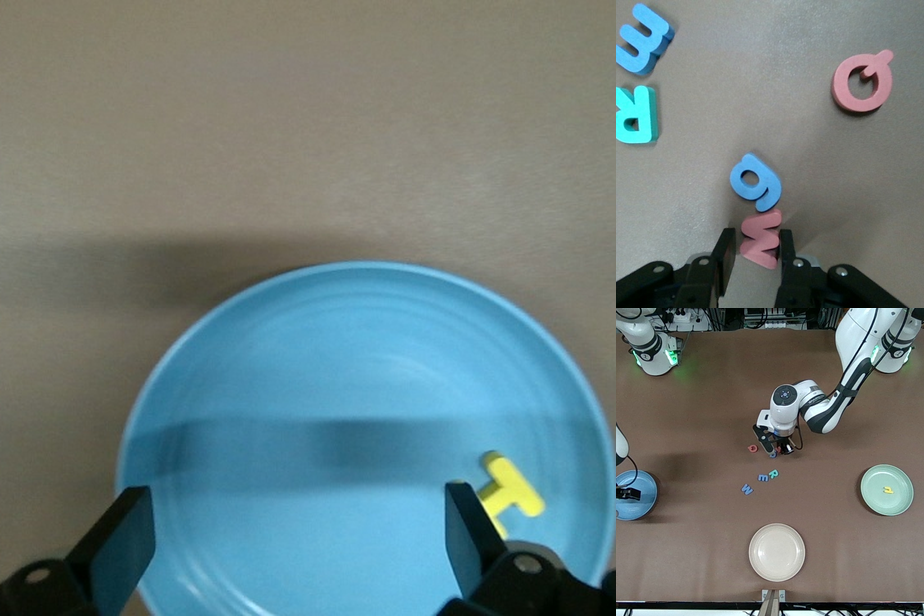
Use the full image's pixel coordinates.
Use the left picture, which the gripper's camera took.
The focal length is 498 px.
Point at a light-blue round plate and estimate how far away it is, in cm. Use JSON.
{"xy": [305, 348], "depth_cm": 20.9}
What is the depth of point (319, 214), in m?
0.207
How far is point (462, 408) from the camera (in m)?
0.212
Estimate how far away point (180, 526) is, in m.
0.214
